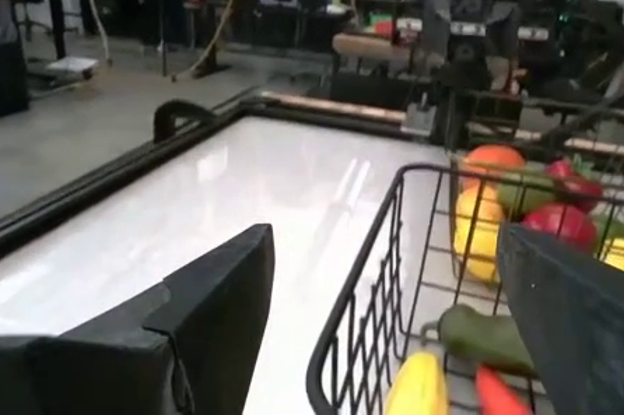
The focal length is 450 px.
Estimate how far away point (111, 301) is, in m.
0.34
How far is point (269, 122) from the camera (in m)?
0.78
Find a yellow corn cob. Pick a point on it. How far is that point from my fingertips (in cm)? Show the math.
Where the fingertips would meet: at (386, 247), depth ≈ 11.0 cm
Yellow corn cob: at (421, 370), depth ≈ 25.3 cm
Ahead = object depth - fingertip depth = 25.3 - 11.0 = 14.3 cm
Right of the fingertips ≈ 3.3 cm
Down from the fingertips ≈ 9.5 cm
Distance = √(ahead² + right² + down²) = √(14.3² + 3.3² + 9.5²) = 17.5 cm
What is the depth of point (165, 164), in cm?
58.3
